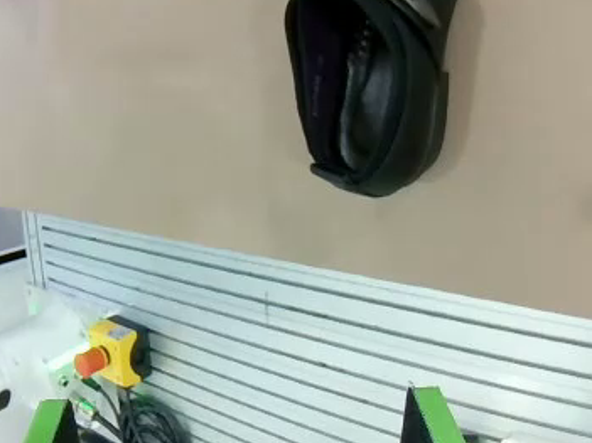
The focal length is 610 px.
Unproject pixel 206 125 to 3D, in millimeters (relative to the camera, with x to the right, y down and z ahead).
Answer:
(-75, -81, 509)

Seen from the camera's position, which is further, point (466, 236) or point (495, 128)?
point (466, 236)

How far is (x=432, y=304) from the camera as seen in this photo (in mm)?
579

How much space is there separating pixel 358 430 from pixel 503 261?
0.353m

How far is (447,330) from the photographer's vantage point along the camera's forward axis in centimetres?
57.6

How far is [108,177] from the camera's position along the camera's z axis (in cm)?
60.0

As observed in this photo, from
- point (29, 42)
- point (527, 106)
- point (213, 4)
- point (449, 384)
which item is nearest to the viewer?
point (527, 106)

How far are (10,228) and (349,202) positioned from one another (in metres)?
2.656

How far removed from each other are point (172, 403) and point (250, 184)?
1.602ft

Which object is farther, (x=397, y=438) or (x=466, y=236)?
(x=397, y=438)

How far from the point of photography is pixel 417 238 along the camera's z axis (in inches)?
16.72

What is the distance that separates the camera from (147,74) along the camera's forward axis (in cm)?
53.6

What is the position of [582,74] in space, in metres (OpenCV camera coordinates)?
(0.174, -0.087, 0.334)

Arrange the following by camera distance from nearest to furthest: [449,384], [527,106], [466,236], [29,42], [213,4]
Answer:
1. [527,106]
2. [466,236]
3. [213,4]
4. [449,384]
5. [29,42]

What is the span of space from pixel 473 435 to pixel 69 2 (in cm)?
60.5

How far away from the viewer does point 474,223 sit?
15.66 inches

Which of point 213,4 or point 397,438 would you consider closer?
point 213,4

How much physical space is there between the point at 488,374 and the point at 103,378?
23.26 inches

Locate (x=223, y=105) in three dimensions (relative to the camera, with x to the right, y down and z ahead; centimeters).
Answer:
(-5.9, -9.6, 49.5)

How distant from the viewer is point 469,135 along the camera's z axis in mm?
385

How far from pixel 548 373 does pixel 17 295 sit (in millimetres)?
1041

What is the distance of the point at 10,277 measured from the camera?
1.174 metres

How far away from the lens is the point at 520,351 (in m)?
0.535
